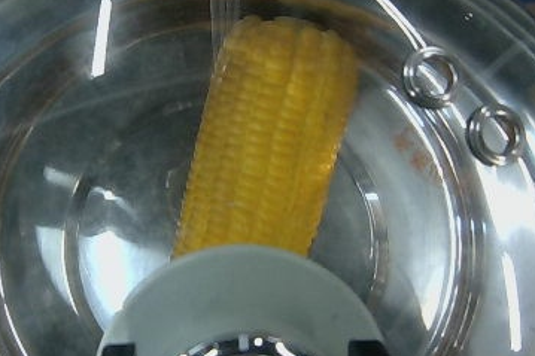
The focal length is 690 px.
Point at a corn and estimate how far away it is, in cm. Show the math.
Location: (283, 87)
Edges: (200, 128), (333, 162)
Size in the image = √((333 - 200)² + (162 - 128)²) = 137 px
Physical size ≈ 4.8 cm
Depth = focal length × physical size / size in the image = 690 × 4.8 / 137 = 24.2 cm
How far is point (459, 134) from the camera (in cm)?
23.2
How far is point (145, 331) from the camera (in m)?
0.160
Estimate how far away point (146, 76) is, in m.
0.265
